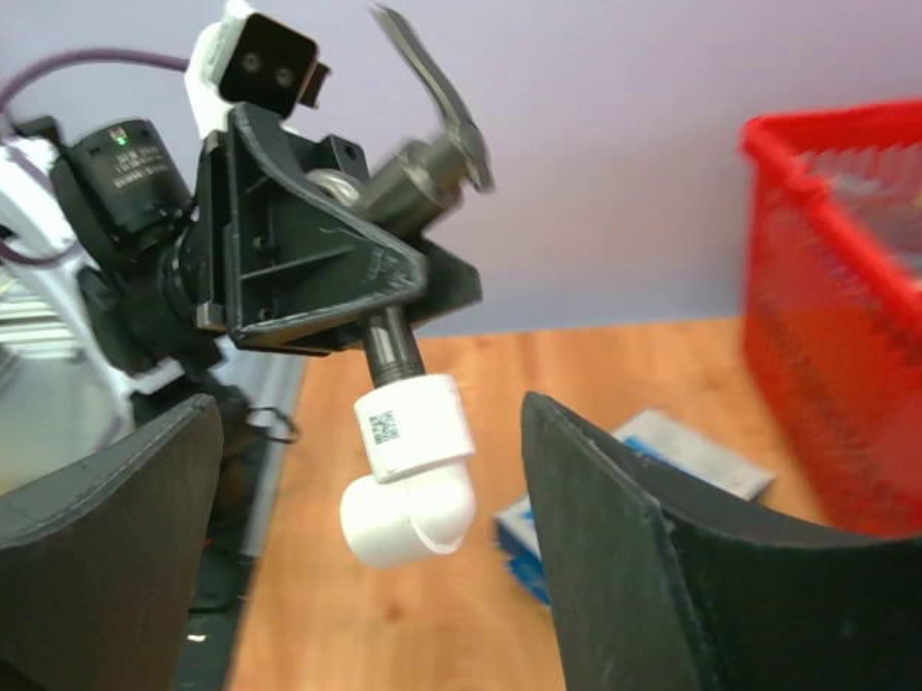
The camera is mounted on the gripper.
For the fingers to line up with the white elbow fitting @ <406, 506>, the hand should shift 17 millimetres right.
